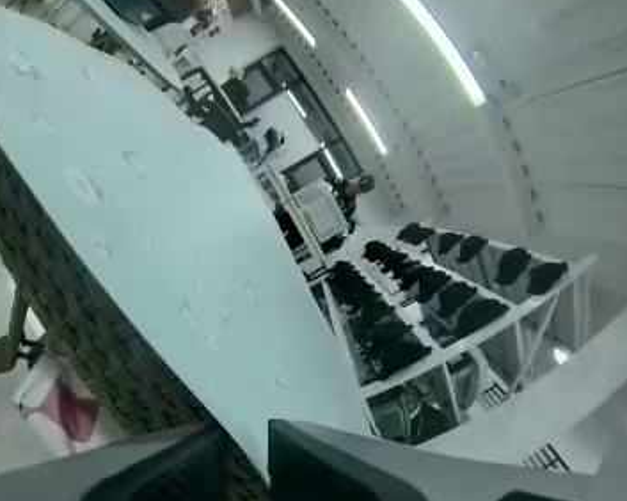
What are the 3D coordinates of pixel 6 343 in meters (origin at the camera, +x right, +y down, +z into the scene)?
(-0.385, 0.108, 0.187)

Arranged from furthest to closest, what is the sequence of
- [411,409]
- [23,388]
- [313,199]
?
[313,199], [411,409], [23,388]

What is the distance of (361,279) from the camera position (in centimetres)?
230.1

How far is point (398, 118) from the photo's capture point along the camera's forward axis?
4.23 m

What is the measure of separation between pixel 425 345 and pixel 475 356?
12.37 inches

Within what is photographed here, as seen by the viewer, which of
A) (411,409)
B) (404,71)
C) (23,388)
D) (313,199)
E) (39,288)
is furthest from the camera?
(404,71)

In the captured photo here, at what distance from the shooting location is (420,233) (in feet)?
8.77

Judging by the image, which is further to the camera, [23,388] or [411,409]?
[411,409]

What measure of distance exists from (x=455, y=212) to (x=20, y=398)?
487.6 cm

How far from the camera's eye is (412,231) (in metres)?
2.78

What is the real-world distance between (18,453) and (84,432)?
16.38 inches

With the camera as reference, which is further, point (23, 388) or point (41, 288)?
point (23, 388)

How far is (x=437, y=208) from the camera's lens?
15.044 feet

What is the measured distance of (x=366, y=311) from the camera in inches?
65.79

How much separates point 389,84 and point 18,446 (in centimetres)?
500.0

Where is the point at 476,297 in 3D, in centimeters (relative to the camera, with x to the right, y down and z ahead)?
(88.0, 22.5, 137.8)

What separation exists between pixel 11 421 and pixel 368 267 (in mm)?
2717

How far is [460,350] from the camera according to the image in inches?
44.43

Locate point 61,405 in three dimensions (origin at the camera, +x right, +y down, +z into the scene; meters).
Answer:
(-0.291, 0.180, 0.193)

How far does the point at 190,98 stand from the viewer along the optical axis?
2.82 metres

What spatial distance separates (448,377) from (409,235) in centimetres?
180.5

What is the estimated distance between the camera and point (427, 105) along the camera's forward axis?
3424mm
